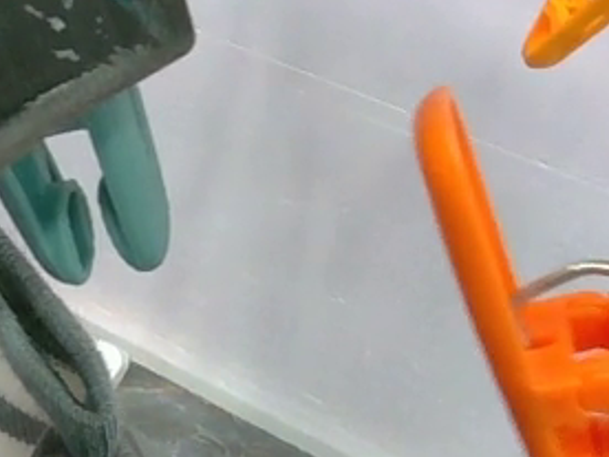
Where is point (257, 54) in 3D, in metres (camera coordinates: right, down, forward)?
(-0.030, -0.102, 0.583)

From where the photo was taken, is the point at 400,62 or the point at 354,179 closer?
the point at 400,62

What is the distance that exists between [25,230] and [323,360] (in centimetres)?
55.2

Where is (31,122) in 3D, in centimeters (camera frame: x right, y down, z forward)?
(-2.4, -1.0, 8.4)

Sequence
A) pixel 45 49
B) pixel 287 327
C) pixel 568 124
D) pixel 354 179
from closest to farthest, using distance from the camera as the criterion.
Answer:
pixel 45 49 → pixel 568 124 → pixel 354 179 → pixel 287 327

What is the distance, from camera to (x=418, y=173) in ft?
1.904

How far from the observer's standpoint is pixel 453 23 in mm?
539

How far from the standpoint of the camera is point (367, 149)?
0.585m

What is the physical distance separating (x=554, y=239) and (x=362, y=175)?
112 mm

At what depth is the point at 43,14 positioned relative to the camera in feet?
0.298

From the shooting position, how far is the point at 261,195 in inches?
24.48

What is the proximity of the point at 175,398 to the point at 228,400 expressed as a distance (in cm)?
3.9

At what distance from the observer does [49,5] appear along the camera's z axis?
9.2cm

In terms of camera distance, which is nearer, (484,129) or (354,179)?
(484,129)

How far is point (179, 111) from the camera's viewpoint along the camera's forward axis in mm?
618

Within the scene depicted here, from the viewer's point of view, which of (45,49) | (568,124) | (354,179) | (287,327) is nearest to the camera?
(45,49)

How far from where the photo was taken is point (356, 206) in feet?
1.974

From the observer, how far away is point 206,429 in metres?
0.646

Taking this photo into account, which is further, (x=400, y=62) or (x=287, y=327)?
(x=287, y=327)

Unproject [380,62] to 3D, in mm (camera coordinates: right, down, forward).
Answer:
(38, -90, 561)

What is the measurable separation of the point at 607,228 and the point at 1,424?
0.464m

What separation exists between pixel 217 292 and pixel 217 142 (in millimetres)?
109

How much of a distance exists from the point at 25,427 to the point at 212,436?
521mm
